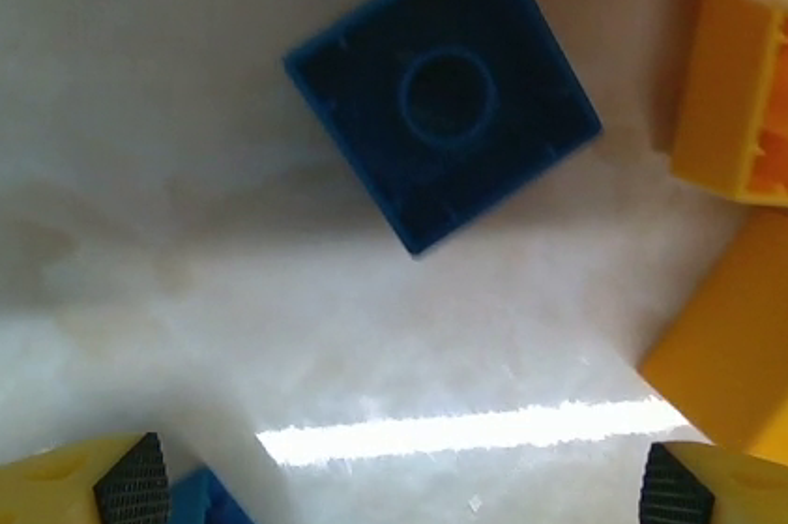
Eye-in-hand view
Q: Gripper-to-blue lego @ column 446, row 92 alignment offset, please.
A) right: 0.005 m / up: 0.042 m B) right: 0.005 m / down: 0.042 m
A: A
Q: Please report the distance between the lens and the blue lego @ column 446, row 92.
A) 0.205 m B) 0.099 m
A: B
